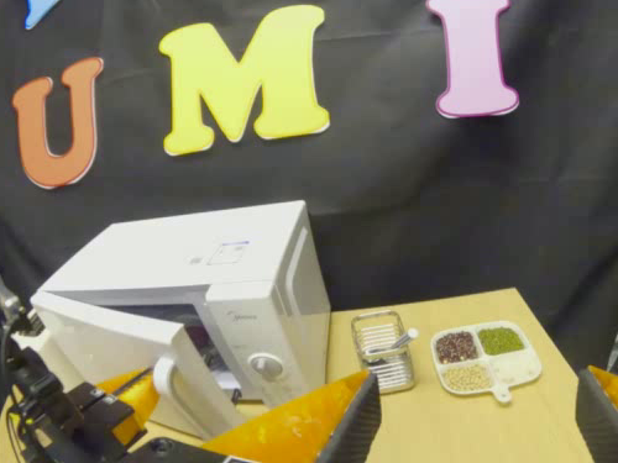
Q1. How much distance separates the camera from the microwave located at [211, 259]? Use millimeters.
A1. 525mm

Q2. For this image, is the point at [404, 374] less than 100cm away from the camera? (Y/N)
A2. Y

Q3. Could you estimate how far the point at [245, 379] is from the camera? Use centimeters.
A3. 53cm

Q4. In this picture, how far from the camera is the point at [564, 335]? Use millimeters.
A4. 894mm

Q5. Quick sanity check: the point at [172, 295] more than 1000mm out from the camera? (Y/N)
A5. N

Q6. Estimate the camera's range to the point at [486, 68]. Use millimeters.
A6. 665mm

